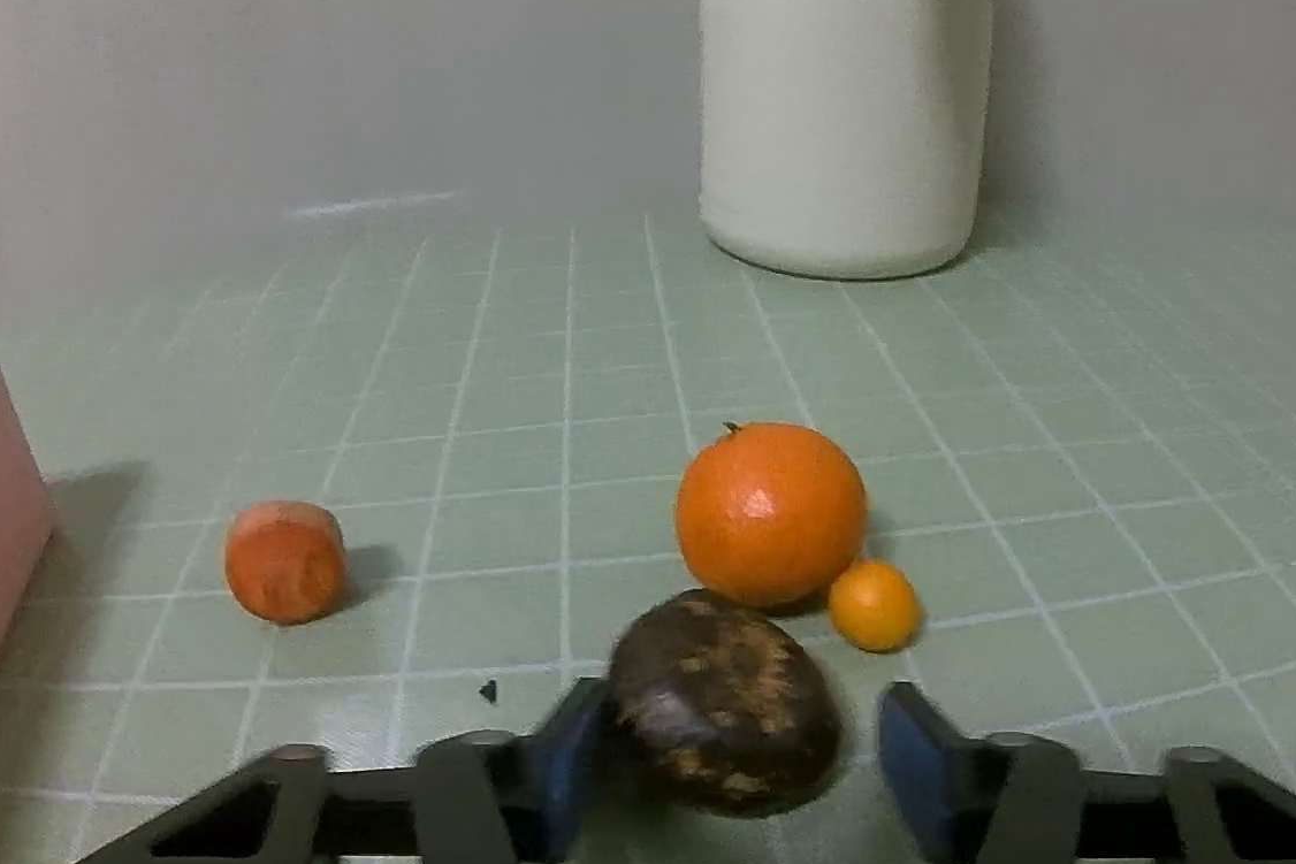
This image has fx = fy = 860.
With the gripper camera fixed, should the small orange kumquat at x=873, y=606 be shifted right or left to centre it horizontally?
left
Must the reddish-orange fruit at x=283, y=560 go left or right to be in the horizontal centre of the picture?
right
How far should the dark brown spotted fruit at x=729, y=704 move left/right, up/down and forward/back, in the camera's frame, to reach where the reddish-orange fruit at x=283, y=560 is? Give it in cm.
10.3 left; 2.0 up; 3.6 forward
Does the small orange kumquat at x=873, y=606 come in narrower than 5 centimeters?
Yes
